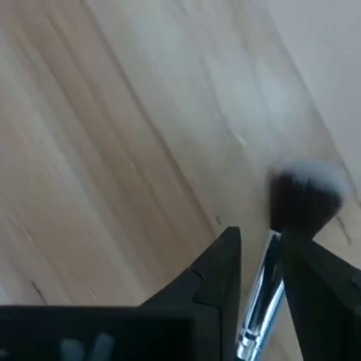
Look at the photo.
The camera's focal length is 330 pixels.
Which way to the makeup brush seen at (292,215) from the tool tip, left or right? right
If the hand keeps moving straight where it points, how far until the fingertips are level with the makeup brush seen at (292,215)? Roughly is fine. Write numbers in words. one centimetre
